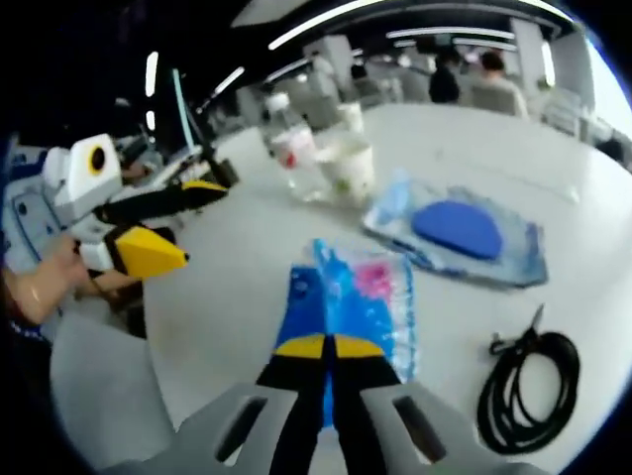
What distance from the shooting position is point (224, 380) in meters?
0.160

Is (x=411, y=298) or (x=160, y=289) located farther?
(x=160, y=289)

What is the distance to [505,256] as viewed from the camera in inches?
5.60

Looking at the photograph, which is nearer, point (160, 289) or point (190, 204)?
point (190, 204)

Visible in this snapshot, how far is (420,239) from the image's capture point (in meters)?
0.202

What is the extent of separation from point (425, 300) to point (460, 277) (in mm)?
43

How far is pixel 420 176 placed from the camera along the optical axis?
299 millimetres

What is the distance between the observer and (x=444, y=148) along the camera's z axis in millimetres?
349

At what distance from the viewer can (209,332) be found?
20.9cm

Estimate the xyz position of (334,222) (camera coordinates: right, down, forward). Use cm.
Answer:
(2.4, -2.0, 28.0)

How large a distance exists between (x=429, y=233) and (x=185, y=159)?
0.530m

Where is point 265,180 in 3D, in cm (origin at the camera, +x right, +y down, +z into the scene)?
(-12.0, -13.5, 48.3)

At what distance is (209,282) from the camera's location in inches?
10.88

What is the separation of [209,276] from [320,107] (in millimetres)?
3830

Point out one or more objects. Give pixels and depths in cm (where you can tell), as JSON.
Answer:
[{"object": "white bench", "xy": [237, 267], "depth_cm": 27.9}, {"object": "blue plastic packet", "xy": [354, 296], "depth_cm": 12.6}, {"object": "coiled black cable", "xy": [526, 392]}]

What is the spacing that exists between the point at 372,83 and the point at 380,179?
2.695 metres

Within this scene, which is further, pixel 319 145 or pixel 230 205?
pixel 319 145

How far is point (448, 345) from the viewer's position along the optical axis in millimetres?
124
